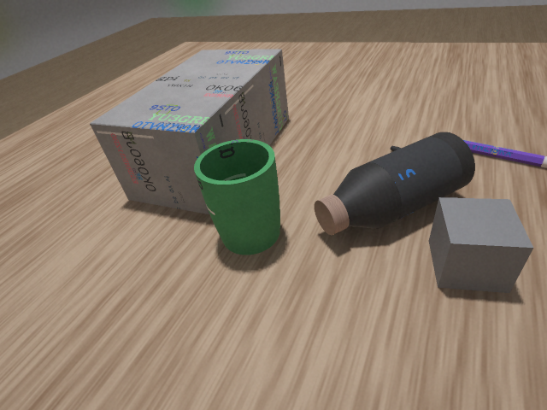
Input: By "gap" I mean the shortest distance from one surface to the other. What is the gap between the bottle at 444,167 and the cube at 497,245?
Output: 1.9 cm
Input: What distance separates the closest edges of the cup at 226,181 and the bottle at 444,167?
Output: 2.8 cm
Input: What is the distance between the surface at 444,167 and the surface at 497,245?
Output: 8.6 cm
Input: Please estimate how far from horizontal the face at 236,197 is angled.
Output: 89°
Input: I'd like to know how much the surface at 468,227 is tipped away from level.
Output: 0°
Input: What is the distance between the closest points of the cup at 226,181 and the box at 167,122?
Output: 1.1 cm
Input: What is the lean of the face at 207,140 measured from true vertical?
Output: 0°
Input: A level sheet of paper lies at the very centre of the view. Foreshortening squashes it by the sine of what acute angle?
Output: 40°
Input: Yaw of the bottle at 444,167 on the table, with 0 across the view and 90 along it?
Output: 27°
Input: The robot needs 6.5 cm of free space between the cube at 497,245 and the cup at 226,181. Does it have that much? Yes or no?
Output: yes
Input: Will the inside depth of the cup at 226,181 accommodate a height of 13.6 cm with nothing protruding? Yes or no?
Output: no
